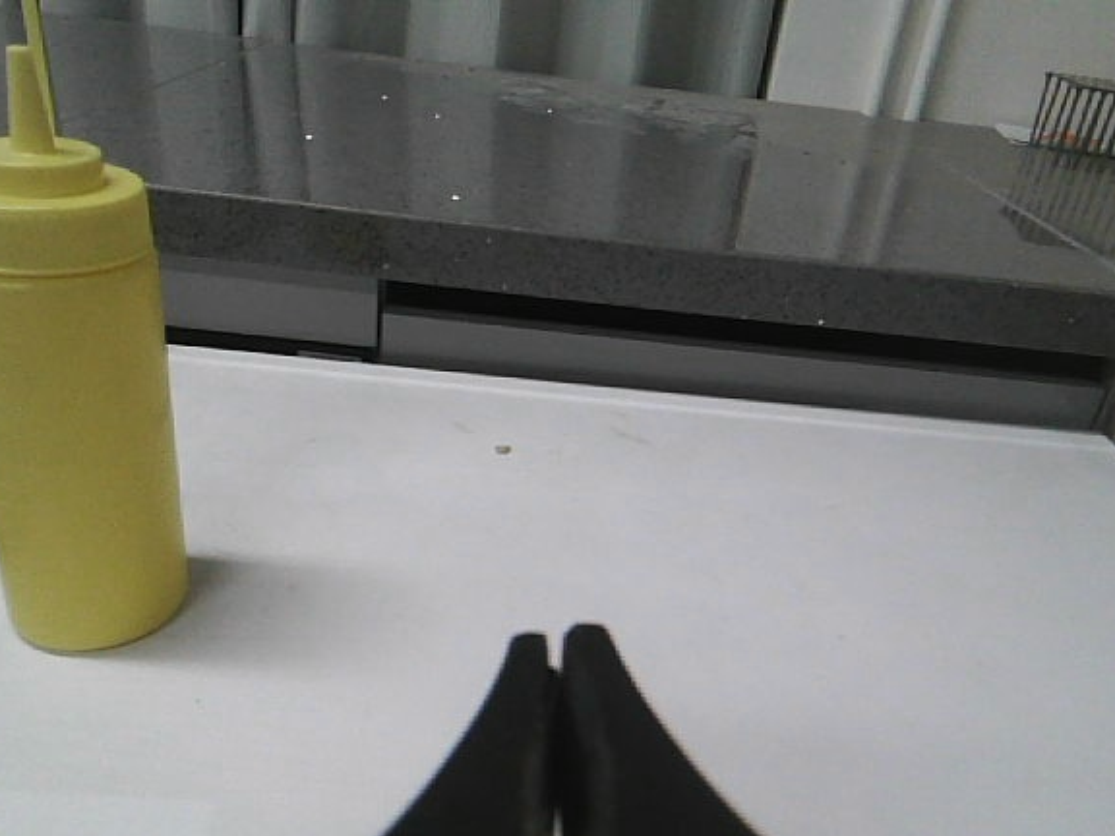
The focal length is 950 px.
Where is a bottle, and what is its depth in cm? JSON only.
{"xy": [49, 250], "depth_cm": 27.3}
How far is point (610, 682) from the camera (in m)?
0.098
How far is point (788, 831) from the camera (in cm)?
30.9
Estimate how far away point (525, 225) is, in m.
0.549
